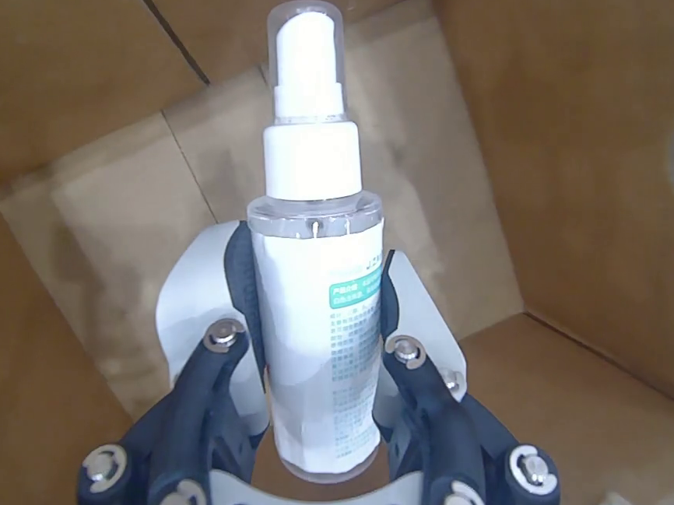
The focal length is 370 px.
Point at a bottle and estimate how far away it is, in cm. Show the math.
Position in the image: (317, 227)
Endpoints: (254, 249), (382, 233)
Size in the image = sqrt((382 - 254)^2 + (249 - 233)^2) = 129 px
Actual size ≈ 3.6 cm
Distance from the camera = focal length * actual size / size in the image = 370 * 3.6 / 129 = 10.3 cm
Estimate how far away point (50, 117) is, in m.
0.155
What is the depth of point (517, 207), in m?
0.230
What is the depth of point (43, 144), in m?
0.180
